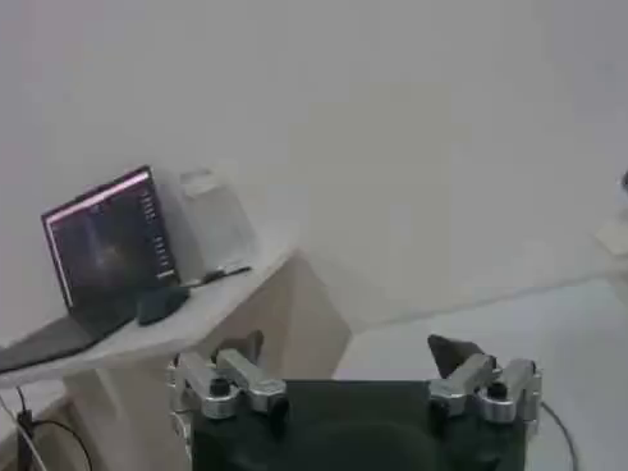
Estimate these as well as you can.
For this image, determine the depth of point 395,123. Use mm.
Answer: 725 millimeters.
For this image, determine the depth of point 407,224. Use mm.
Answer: 767 millimeters.
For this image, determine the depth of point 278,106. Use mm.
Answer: 792 millimeters.
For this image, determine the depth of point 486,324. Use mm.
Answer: 685 millimeters.
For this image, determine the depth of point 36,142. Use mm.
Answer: 1023 millimeters.
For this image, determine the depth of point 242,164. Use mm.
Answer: 850 millimeters.
